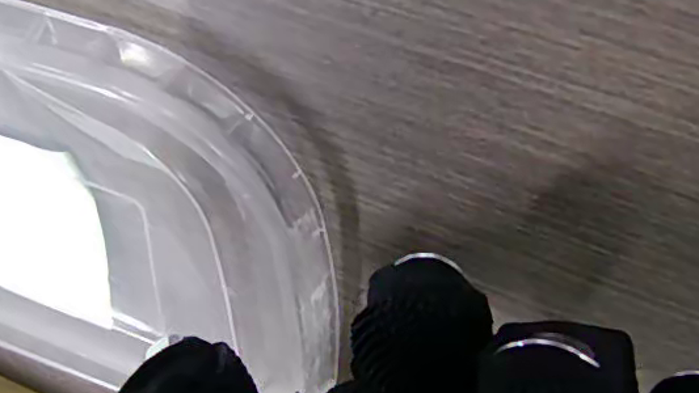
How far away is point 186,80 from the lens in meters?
0.130

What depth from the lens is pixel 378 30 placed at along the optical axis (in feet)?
0.351

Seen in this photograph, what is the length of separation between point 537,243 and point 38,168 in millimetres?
111

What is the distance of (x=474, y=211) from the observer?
121 millimetres

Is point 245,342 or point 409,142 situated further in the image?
point 245,342

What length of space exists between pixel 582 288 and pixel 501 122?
3.5cm

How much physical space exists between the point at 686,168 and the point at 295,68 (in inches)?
2.39

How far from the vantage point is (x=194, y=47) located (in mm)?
124

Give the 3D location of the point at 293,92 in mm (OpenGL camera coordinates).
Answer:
(-9, 17, -121)

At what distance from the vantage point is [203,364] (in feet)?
0.351

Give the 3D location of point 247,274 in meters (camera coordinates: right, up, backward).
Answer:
(-0.022, -0.017, -0.156)

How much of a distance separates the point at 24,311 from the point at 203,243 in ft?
0.302

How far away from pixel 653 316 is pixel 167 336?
12.2cm

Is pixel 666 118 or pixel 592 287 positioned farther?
pixel 592 287

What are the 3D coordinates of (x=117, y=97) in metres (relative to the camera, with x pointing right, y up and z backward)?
(-0.043, 0.018, -0.137)

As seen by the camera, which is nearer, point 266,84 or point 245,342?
point 266,84

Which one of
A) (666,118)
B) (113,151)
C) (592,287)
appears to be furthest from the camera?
(113,151)

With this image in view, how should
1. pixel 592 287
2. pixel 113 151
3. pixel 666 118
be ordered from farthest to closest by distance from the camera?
pixel 113 151 > pixel 592 287 > pixel 666 118

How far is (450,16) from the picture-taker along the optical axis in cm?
10.1

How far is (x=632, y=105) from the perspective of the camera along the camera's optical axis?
9.8cm

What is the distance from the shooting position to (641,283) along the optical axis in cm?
11.6

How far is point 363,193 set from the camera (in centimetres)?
12.9

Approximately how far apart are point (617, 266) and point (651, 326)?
0.047ft
